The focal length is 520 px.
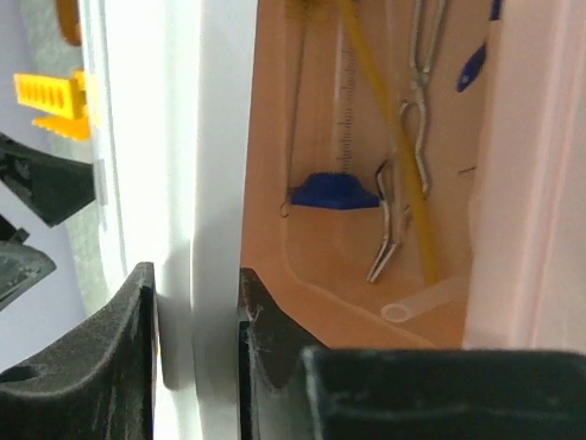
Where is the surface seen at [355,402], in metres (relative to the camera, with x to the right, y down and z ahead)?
(0.004, 0.013, 0.039)

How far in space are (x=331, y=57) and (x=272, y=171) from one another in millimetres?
80

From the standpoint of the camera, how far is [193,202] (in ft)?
0.310

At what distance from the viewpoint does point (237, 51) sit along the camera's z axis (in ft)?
0.281

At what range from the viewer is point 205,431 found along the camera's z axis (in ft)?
0.390

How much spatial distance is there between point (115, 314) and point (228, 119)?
46 mm

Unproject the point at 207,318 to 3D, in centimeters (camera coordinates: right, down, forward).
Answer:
(-1.8, 2.0, 10.6)

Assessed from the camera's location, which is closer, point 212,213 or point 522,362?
point 522,362

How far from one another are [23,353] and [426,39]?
88.8 cm

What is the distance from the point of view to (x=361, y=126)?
12.67 inches

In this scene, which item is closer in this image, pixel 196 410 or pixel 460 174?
pixel 196 410

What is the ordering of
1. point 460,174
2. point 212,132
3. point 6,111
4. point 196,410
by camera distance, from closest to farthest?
1. point 212,132
2. point 196,410
3. point 460,174
4. point 6,111

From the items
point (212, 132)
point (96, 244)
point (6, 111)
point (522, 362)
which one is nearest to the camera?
point (522, 362)

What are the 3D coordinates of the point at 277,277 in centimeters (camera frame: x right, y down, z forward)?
(-1.2, 3.8, 34.7)

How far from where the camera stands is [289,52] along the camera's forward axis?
321mm

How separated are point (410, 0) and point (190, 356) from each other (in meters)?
0.237

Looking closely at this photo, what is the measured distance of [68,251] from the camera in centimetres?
92.6

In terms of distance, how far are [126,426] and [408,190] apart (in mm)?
245

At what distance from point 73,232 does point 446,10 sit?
0.788 metres

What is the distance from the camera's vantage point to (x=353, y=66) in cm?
31.6

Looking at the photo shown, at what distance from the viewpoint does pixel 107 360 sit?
0.077 meters

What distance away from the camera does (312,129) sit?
34.5cm

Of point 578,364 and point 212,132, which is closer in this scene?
point 578,364
